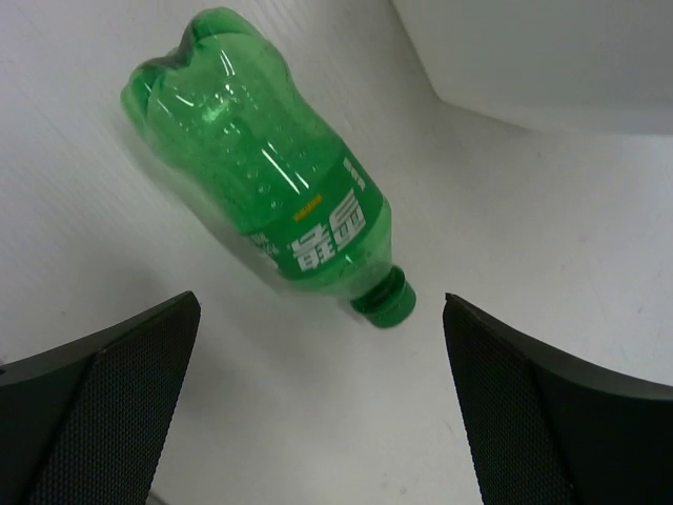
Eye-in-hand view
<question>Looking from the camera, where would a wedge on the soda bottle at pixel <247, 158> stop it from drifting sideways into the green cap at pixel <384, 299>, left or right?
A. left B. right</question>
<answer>B. right</answer>
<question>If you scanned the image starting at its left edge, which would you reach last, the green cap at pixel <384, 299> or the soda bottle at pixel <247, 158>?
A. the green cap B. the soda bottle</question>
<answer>A. the green cap</answer>
